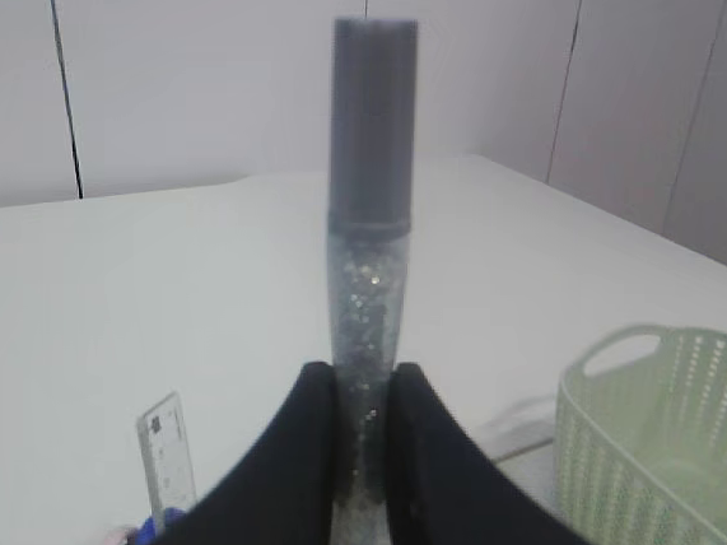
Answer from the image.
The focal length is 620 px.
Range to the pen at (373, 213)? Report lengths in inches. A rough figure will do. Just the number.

4

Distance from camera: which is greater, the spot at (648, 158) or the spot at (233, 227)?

spot at (648, 158)

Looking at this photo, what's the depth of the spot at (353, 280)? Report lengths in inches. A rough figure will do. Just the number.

4

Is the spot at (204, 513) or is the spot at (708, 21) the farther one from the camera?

spot at (708, 21)

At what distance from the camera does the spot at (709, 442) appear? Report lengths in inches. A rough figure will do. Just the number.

16

